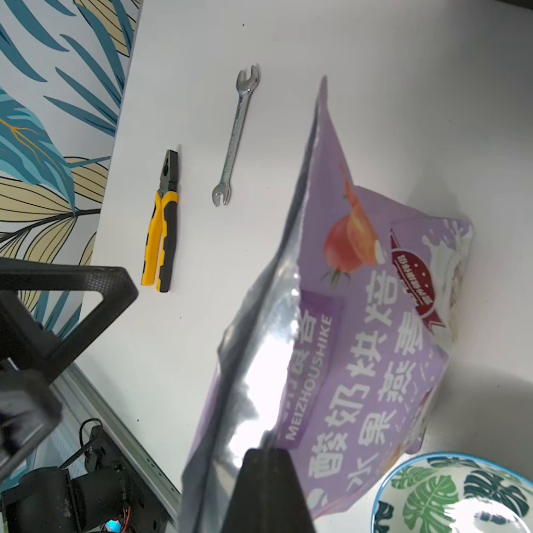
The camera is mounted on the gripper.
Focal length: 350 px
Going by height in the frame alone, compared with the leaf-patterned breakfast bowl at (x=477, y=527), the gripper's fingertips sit higher.
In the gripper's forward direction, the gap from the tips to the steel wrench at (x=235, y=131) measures 14.4 inches.
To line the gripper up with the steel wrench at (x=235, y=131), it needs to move 1.5 inches left.
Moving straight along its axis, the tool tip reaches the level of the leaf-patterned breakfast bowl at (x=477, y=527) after 3.1 inches.
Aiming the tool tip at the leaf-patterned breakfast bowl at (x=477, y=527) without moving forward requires 5.7 inches right and 6.6 inches down.
